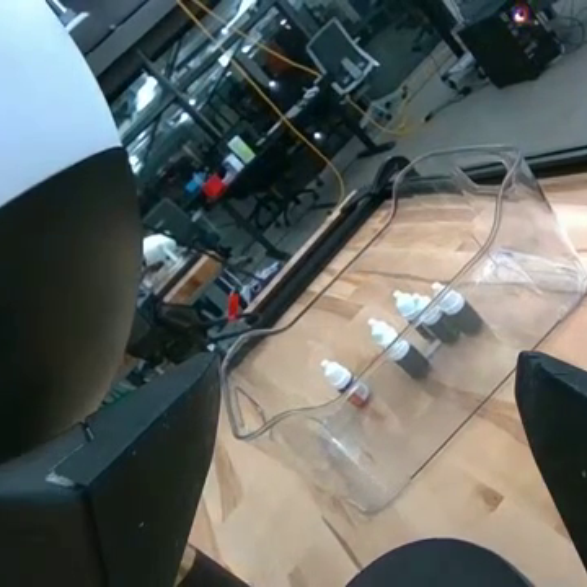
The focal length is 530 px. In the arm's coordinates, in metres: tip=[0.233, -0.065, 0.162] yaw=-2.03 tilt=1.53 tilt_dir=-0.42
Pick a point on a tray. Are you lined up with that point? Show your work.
Tray: pixel (527, 212)
Spot straight below the gripper: right of the picture
Error right in the picture ~ 0.068 m, ignoring height (the point only appears left of the landing spot because of the viewpoint)
Error up in the picture ~ 0.328 m
Picture right, in the arm's axes = (cos(yaw), sin(yaw)) = (cos(-2.03), sin(-2.03)) = (-0.443, -0.896)
Picture up, in the arm's axes = (-sin(yaw), cos(yaw)) = (0.896, -0.443)
Move = error right * picture right + error up * picture up = 0.068 * (-0.443, -0.896) + 0.328 * (0.896, -0.443) = (0.264, -0.206) m
New position = tip + move = (0.233, -0.065) + (0.264, -0.206) = (0.497, -0.271) m
Length of the move = sqrt(0.264**2 + (-0.206)**2) = 0.335 m
Lined up (within 0.02 m)? 0.335 >= 0.02, so no
